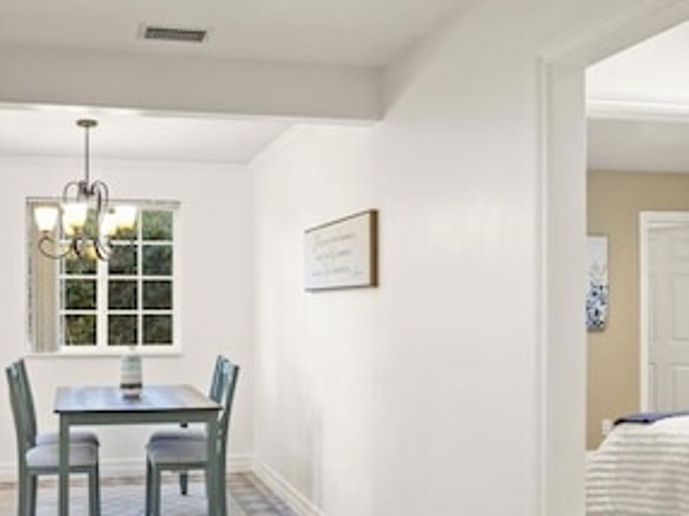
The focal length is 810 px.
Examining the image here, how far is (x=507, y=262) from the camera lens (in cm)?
276

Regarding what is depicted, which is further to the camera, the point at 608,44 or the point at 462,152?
the point at 462,152

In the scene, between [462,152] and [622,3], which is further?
[462,152]

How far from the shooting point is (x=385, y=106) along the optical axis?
3.88 metres

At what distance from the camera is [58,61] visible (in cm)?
335

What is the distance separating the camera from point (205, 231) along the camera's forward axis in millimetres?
6279

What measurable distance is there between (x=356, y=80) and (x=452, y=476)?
6.14ft

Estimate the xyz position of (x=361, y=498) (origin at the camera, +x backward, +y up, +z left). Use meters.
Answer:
(-4.03, -1.20, -0.07)

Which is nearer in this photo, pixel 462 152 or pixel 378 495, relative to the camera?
pixel 462 152

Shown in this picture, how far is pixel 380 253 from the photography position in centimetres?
388

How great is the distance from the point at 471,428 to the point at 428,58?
1493 millimetres

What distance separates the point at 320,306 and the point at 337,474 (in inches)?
37.9

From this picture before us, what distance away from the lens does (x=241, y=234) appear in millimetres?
6397

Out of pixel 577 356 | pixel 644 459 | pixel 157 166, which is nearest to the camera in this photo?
pixel 577 356

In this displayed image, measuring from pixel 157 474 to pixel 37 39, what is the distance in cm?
243

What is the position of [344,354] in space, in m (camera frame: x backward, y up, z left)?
(-4.33, -0.51, 0.01)

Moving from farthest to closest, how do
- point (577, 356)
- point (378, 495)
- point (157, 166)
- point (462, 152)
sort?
1. point (157, 166)
2. point (378, 495)
3. point (462, 152)
4. point (577, 356)

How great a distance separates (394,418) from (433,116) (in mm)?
1321

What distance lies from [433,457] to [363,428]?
819 mm

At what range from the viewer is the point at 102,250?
16.4ft

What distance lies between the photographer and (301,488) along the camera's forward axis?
506cm

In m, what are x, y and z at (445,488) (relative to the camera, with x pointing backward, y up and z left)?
(-3.15, -0.89, -0.37)

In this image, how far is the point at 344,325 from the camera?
432 centimetres
